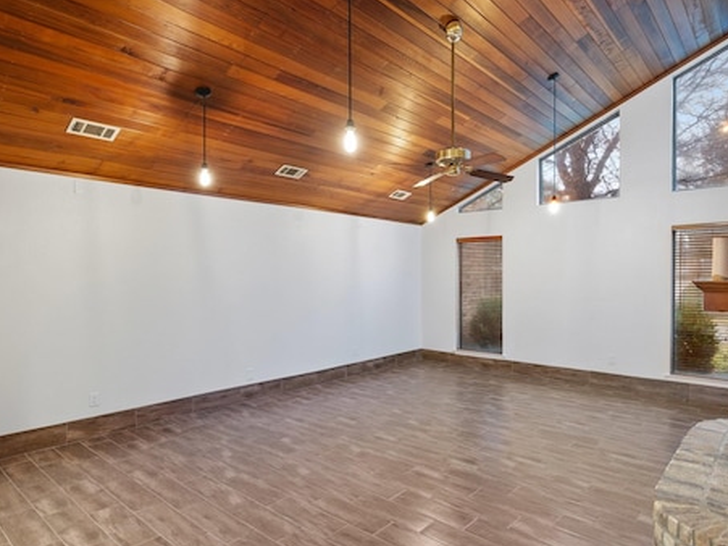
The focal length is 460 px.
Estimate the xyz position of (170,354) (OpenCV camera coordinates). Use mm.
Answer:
(-2250, 969, 5527)

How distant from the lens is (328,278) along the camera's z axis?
23.9 feet

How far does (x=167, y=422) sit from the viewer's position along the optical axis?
5.29m

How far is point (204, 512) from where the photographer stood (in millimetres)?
3217

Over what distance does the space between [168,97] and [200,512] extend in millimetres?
3349

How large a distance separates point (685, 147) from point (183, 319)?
264 inches

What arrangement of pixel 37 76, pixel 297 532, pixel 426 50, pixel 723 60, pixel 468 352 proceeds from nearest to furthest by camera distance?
pixel 297 532, pixel 37 76, pixel 426 50, pixel 723 60, pixel 468 352

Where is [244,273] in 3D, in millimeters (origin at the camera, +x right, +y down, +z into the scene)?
(-1572, 23, 6262)

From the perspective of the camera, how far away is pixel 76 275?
487 cm

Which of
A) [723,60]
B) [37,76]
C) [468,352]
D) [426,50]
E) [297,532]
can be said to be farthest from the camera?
[468,352]

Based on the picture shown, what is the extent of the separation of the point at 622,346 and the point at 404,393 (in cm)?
314

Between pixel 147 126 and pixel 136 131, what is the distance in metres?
0.12

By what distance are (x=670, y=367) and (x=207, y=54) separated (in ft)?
20.9

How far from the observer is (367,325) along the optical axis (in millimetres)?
7821

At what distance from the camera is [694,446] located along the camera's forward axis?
286 cm

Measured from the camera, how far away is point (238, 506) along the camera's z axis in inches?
130

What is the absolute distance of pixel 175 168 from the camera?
17.1 ft

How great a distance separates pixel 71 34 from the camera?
11.0ft

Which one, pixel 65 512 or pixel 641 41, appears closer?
pixel 65 512

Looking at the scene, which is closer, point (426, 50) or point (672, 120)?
point (426, 50)

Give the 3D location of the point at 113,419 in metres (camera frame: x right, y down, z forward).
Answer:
(-2.63, 1.56, 5.02)

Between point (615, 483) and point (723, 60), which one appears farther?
point (723, 60)

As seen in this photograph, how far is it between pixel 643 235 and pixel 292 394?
5.31 m
